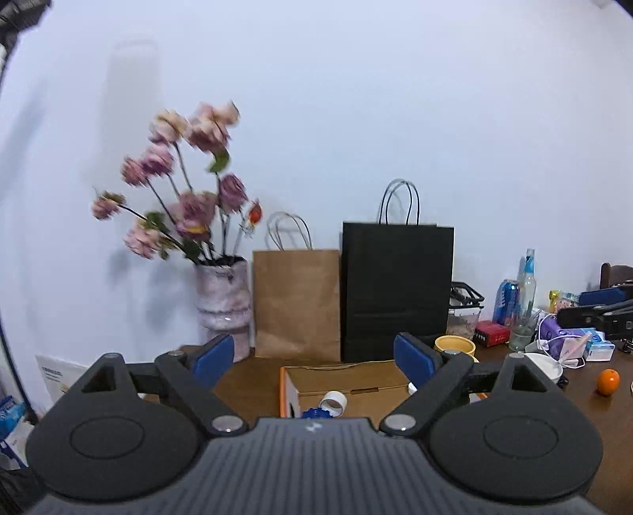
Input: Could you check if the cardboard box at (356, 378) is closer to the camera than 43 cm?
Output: No.
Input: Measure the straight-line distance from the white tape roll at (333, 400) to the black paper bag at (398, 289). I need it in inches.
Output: 11.8
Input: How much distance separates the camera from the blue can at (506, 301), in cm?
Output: 75.3
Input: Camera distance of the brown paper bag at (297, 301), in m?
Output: 0.698
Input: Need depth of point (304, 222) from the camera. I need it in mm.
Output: 729
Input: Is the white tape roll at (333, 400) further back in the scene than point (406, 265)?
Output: No.
